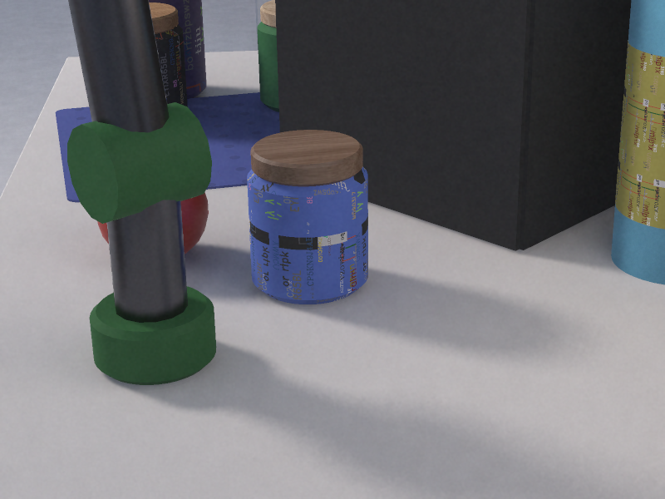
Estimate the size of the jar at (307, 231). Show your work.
Actual size ≈ 11.8 cm
Opposite edges: (307, 130), (307, 303)
Size in pixels = 303 − 130 = 173 px
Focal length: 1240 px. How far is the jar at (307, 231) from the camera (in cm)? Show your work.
Distance = focal length × actual size / size in pixels = 1240 × 11.8 / 173 = 84.6 cm
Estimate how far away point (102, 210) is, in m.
0.688
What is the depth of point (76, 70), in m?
1.364
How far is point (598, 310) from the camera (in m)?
0.803
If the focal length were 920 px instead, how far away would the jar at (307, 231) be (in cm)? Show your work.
Distance = focal length × actual size / size in pixels = 920 × 11.8 / 173 = 62.8 cm
